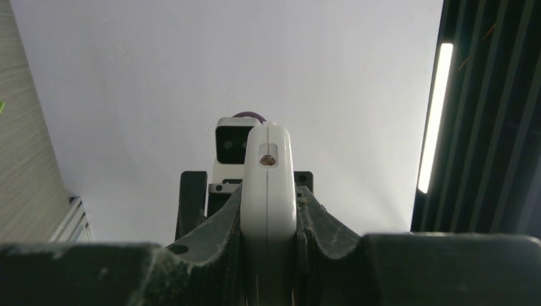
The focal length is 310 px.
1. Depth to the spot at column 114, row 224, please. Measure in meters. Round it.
0.77
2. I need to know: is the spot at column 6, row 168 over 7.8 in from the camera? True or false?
True
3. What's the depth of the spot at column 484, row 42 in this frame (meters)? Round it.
1.94
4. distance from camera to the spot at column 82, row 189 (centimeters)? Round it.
72
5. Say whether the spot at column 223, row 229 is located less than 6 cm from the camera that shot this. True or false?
False
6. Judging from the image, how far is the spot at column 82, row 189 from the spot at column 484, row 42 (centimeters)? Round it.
233
